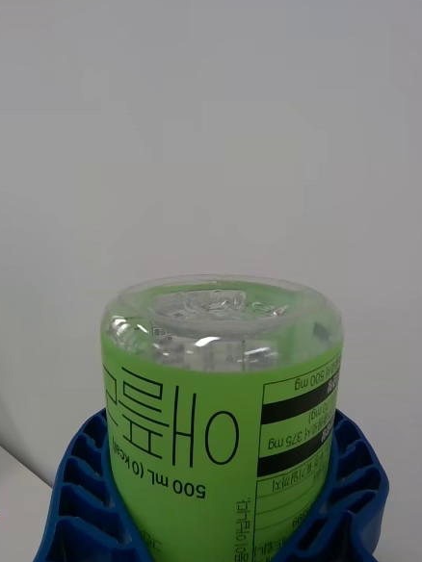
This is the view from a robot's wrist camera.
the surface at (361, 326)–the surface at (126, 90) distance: 274 millimeters
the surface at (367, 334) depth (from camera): 273 millimeters
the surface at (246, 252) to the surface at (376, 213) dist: 101 millimeters
